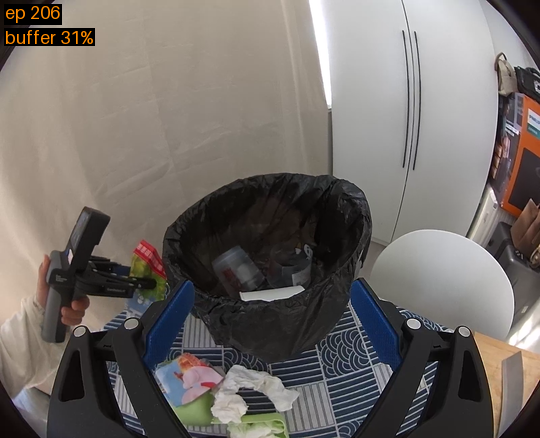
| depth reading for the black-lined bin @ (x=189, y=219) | 28.0 centimeters |
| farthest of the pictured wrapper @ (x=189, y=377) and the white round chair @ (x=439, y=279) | the white round chair |
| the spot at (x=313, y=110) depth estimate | 95.9 centimeters |
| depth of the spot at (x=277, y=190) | 33.7 centimeters |
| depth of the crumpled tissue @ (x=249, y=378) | 21.6 centimeters |
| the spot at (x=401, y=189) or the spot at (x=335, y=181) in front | the spot at (x=335, y=181) |
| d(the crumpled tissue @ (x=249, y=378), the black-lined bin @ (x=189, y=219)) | 23.6 centimeters |
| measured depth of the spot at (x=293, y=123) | 86.4 centimeters |
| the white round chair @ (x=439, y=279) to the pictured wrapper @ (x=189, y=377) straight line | 48.9 centimeters |
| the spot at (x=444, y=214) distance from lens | 88.9 centimeters |
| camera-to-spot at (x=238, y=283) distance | 30.7 centimeters |
